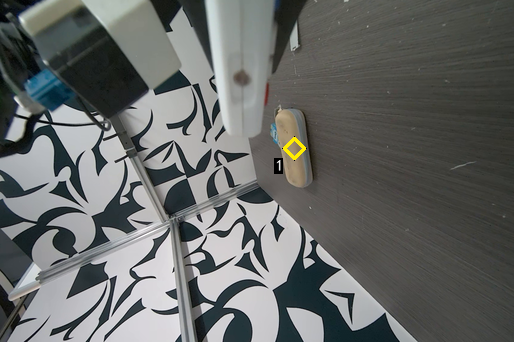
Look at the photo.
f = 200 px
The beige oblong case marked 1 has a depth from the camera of 0.46 meters.
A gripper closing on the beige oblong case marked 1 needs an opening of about 0.06 meters.
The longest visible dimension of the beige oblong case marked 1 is 0.18 meters.
